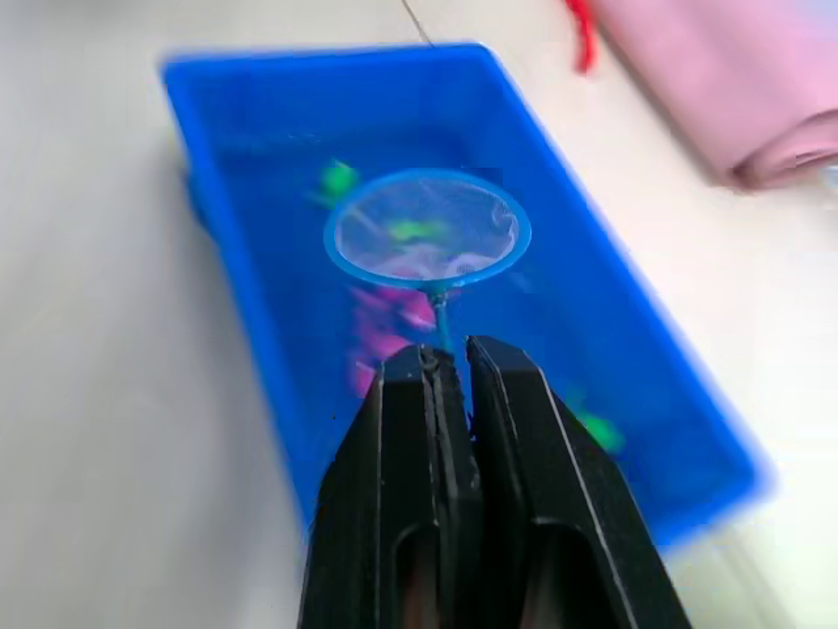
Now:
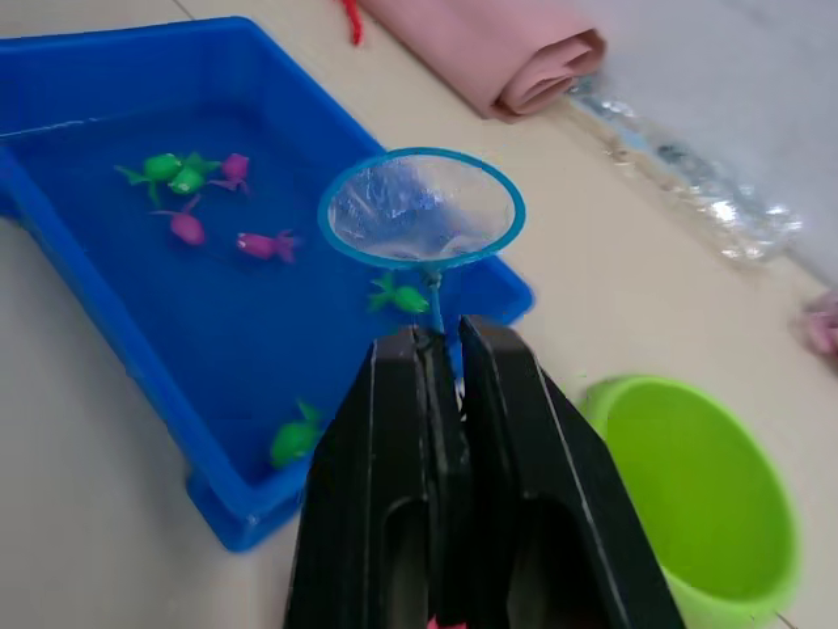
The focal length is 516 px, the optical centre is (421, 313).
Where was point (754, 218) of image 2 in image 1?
out of view
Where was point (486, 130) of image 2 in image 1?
[713, 197]
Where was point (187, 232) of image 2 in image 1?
hidden
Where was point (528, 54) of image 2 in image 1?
[798, 118]
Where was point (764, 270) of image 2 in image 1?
out of view
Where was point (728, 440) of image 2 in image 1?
out of view
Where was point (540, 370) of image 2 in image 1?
on the gripper
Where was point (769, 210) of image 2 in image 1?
out of view
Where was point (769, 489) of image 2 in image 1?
out of view
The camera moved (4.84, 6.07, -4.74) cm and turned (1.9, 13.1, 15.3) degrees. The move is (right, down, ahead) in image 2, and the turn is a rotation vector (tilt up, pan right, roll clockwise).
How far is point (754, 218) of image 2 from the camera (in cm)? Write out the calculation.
Match in image 1: out of view, so can't triangulate
Depth by eye ≈ 55.4 cm
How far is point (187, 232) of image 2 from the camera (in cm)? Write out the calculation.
Match in image 1: hidden, so can't triangulate
Depth by eye ≈ 31.5 cm
